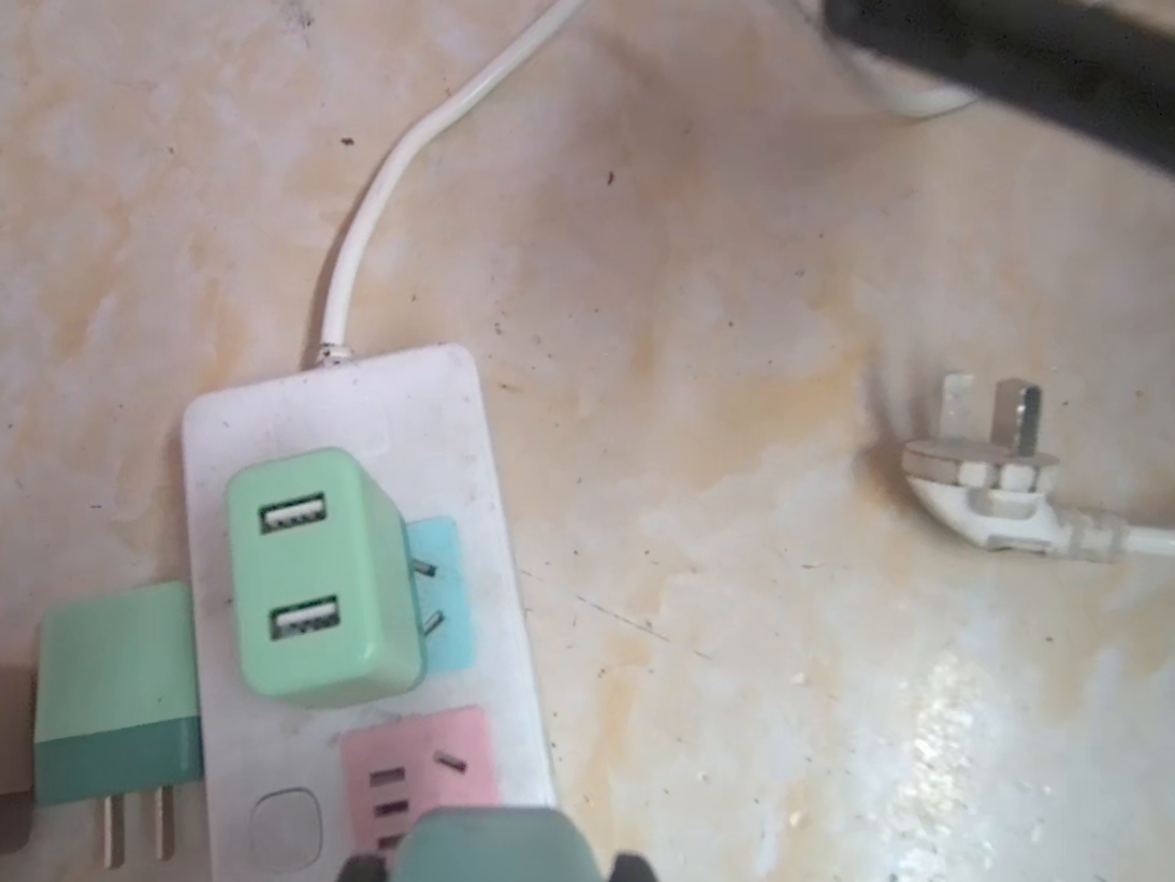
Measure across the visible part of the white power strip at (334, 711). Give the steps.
Physical span ≈ 7.8 cm
Endpoints: (202, 721), (535, 696)
Span in the image = √((535 − 202)² + (721 − 696)²) = 334 px
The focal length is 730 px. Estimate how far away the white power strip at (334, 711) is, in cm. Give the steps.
Depth = focal length × physical span / span in the image = 730 × 7.8 / 334 = 17.0 cm
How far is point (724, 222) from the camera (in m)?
0.222
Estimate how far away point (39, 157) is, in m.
0.246
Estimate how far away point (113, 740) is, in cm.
17.1
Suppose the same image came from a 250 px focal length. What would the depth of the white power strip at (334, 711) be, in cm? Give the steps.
Depth = focal length × physical span / span in the image = 250 × 7.8 / 334 = 5.8 cm
